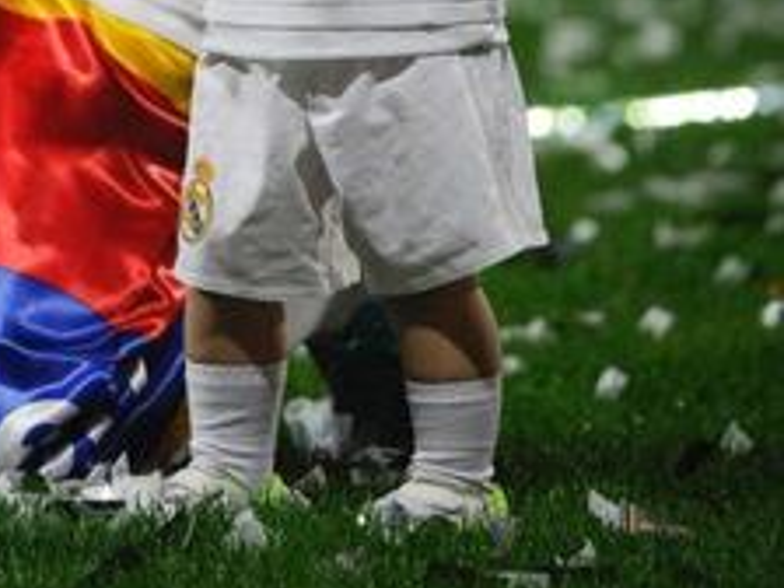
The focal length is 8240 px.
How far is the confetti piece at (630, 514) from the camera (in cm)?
883.6
